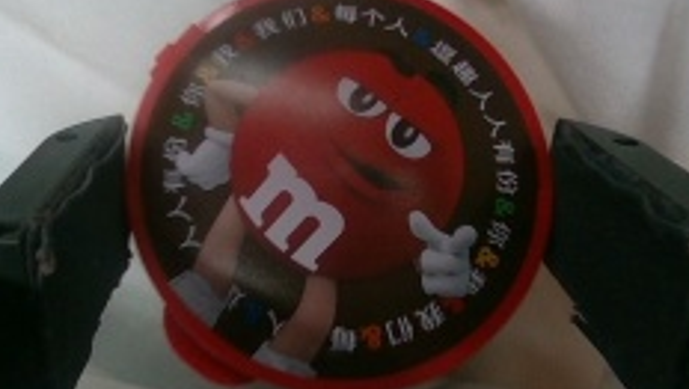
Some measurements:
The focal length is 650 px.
The point at 390,105 is at a depth of 9.4 cm.
The camera depth at the point at 144,337 is 15.5 cm.
The point at 242,123 lies at roughly 9.2 cm from the camera.
Straight-line distance, the point at 390,105 to the point at 242,123: 2.2 cm.
In this image, the depth of the point at 325,19 is roughly 9.3 cm.
In the real scene, the point at 325,19 and the point at 144,337 are separated by 9.7 cm, point to point.
